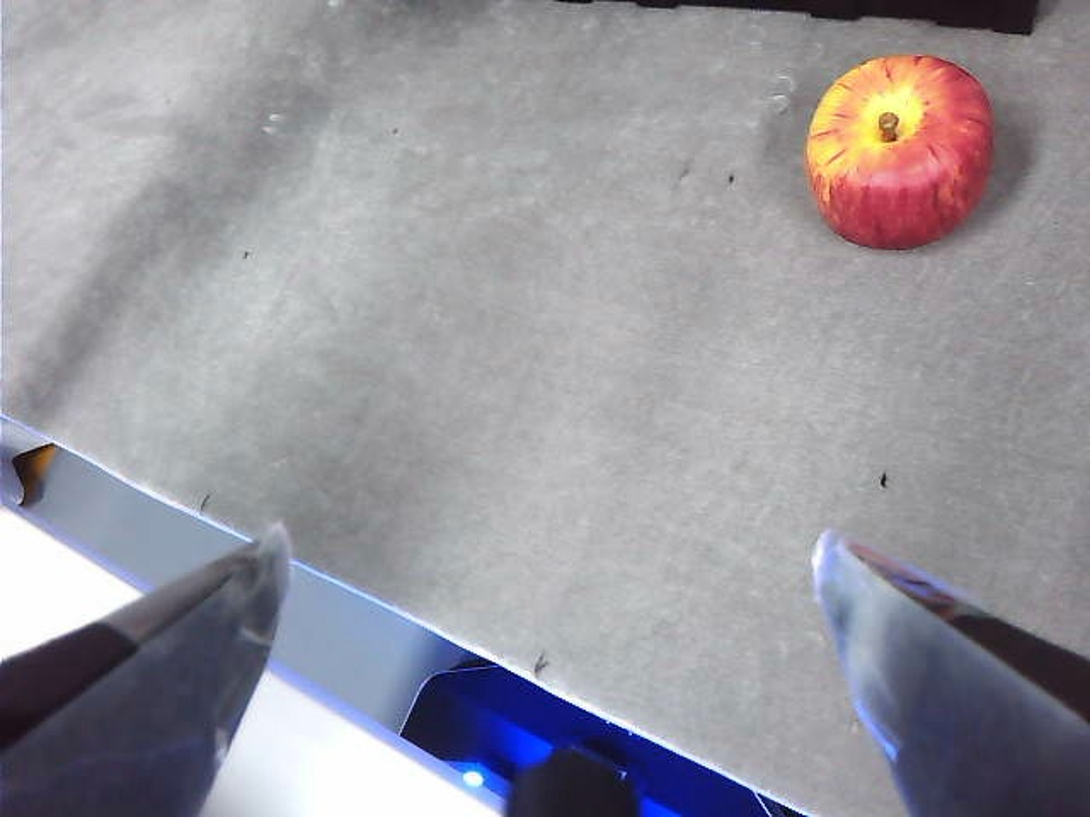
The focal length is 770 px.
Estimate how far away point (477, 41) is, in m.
0.47
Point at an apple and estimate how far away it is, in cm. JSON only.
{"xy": [898, 150], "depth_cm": 28.8}
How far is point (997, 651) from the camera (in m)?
0.09
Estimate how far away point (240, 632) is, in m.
0.11
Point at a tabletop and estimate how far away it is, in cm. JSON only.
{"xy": [511, 308], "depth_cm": 39.7}
